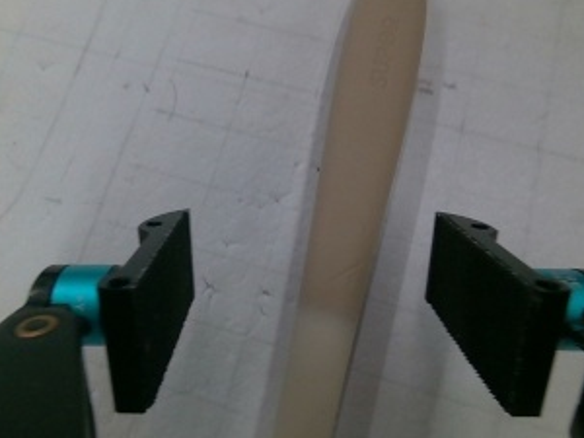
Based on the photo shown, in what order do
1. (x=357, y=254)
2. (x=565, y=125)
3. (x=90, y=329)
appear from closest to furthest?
(x=90, y=329)
(x=357, y=254)
(x=565, y=125)

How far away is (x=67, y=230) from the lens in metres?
0.124

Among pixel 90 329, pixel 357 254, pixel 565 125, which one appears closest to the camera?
pixel 90 329

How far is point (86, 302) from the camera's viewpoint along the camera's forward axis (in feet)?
0.241

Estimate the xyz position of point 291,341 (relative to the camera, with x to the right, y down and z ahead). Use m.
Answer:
(0.000, 0.034, 0.116)

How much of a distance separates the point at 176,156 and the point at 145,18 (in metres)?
0.054

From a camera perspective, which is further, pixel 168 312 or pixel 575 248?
pixel 575 248

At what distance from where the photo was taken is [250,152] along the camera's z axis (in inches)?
5.18

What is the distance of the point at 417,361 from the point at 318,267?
0.038 meters

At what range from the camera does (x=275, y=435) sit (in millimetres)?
110

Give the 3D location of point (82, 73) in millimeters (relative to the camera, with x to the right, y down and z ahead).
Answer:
(-70, -49, 137)

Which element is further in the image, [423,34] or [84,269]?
[423,34]

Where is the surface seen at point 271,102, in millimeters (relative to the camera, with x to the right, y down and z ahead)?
(-7, -38, 136)

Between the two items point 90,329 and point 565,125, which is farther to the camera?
point 565,125

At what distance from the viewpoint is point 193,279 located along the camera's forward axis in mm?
121

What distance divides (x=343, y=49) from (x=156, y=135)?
6.5cm

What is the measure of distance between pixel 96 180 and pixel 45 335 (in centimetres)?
7.7

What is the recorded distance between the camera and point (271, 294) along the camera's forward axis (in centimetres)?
12.1

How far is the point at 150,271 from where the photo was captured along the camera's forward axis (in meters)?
0.073

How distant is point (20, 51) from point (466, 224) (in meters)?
0.151

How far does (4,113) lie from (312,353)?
0.406 ft

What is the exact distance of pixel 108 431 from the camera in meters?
0.106

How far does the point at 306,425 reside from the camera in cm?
10.7
